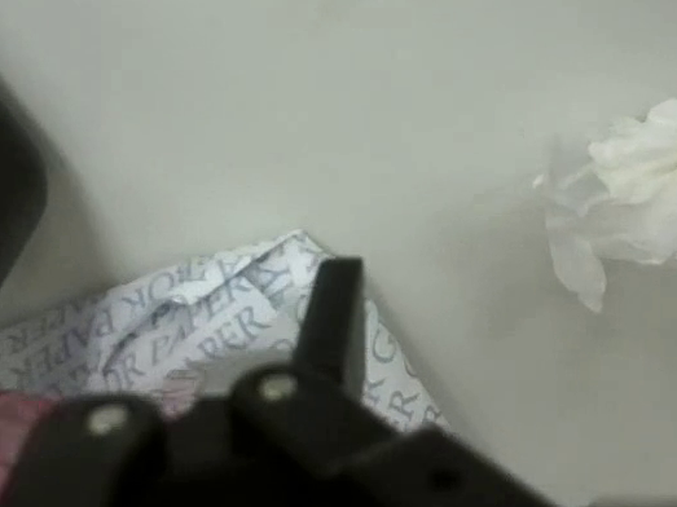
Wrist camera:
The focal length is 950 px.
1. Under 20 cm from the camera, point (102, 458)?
yes
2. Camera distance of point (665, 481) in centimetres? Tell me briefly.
Approximately 43.6 cm.
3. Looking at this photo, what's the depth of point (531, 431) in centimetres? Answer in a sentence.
The depth is 42.4 cm.
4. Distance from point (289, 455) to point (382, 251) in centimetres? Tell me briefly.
About 26.7 cm.
